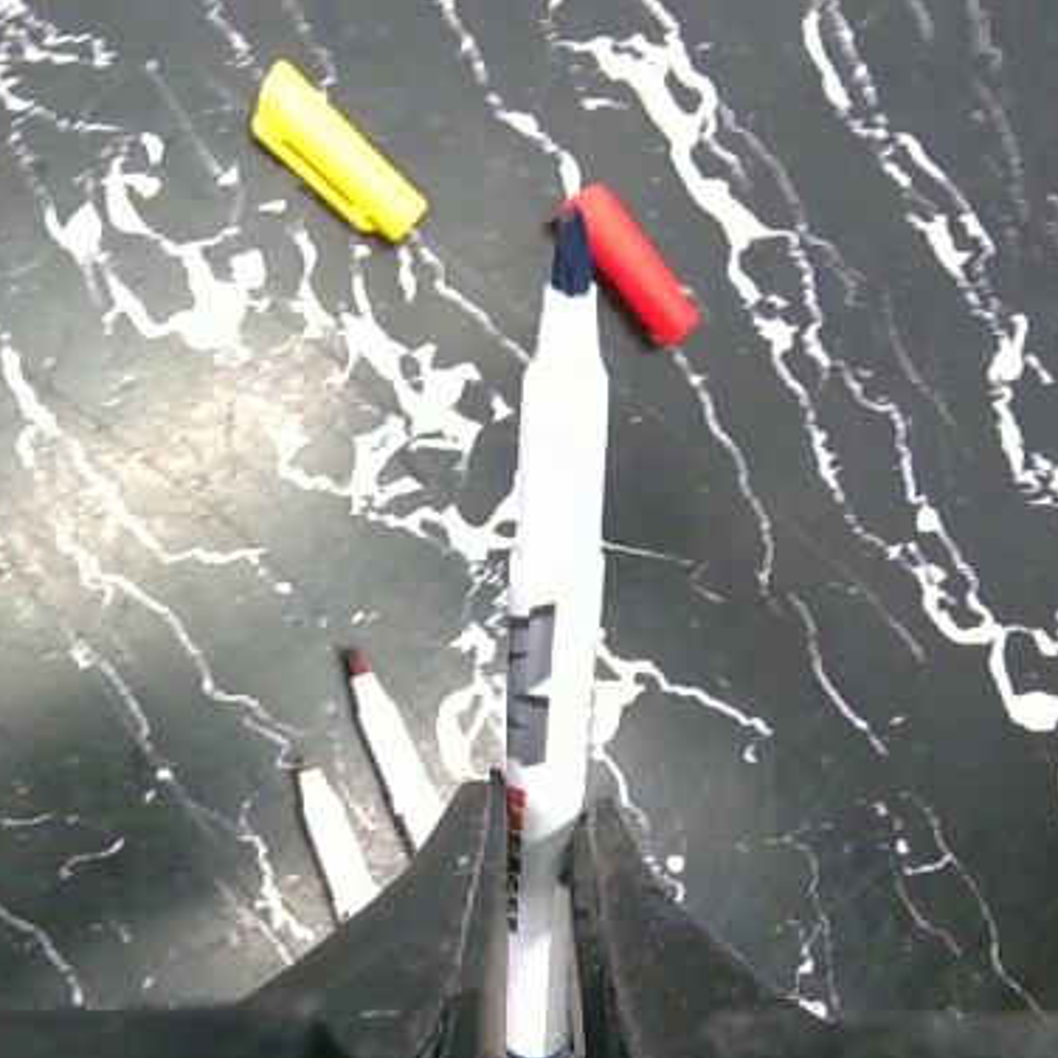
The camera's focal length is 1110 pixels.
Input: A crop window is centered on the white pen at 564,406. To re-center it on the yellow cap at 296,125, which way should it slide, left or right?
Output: left
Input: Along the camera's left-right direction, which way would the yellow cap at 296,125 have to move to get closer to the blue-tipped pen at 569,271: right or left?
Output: right
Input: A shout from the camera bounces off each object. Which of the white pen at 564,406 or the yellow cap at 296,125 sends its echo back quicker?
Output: the white pen
